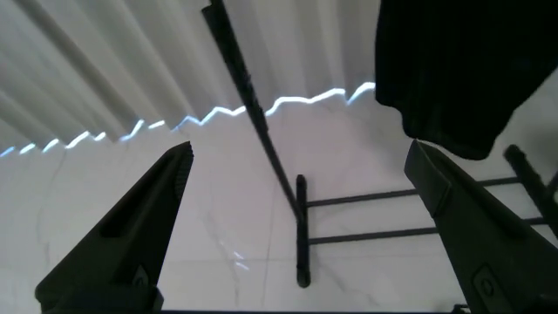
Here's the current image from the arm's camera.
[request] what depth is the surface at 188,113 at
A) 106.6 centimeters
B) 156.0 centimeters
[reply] B) 156.0 centimeters
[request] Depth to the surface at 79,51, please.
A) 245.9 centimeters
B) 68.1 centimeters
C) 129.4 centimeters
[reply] C) 129.4 centimeters
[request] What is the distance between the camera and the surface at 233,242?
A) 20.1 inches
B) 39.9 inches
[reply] B) 39.9 inches
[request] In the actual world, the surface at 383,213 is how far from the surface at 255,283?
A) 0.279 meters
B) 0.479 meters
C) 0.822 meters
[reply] B) 0.479 meters
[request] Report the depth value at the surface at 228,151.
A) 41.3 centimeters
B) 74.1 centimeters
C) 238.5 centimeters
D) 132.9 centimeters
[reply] D) 132.9 centimeters
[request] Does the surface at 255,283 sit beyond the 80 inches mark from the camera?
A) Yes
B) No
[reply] B) No
